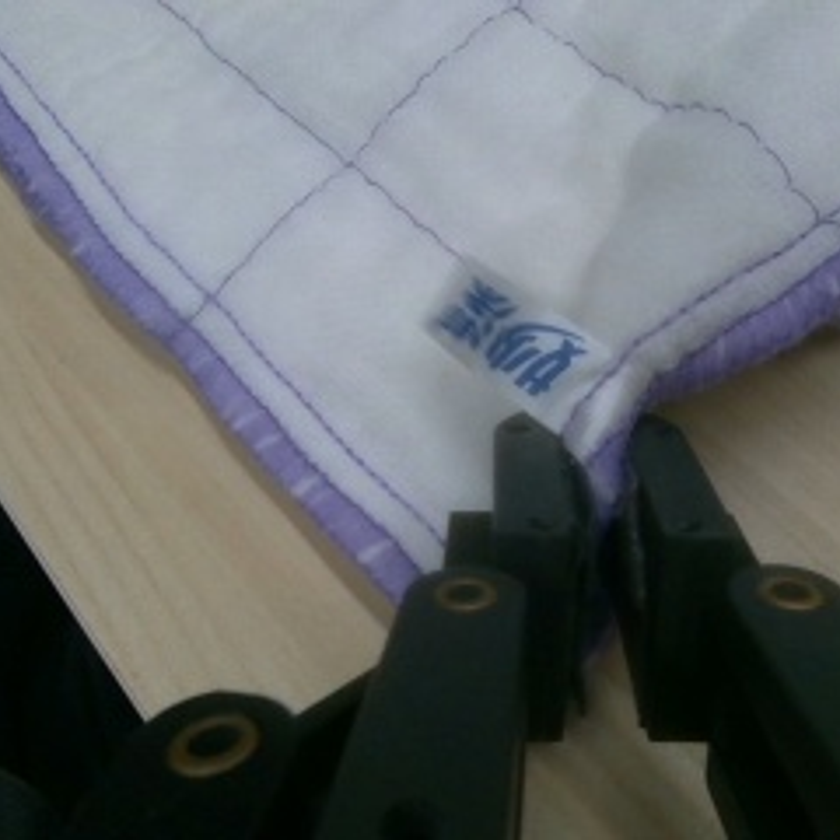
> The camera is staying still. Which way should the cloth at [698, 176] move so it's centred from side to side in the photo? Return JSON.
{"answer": "left"}
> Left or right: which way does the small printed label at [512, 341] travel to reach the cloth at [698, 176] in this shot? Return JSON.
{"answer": "right"}
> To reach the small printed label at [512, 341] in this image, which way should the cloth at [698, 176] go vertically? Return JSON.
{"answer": "down"}
